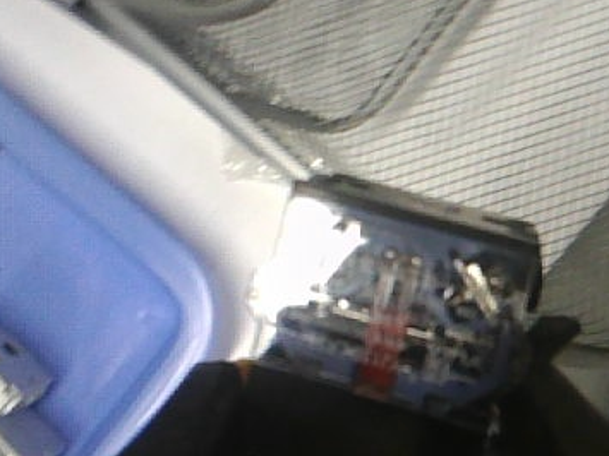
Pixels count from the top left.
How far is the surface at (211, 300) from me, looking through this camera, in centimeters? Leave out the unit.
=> 33.6
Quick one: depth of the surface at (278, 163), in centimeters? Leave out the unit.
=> 22.7
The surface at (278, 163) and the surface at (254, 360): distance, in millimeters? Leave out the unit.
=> 115
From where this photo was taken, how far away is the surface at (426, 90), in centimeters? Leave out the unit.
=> 35.6
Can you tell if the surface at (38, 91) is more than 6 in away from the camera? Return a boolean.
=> true
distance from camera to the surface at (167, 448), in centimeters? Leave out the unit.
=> 9.5
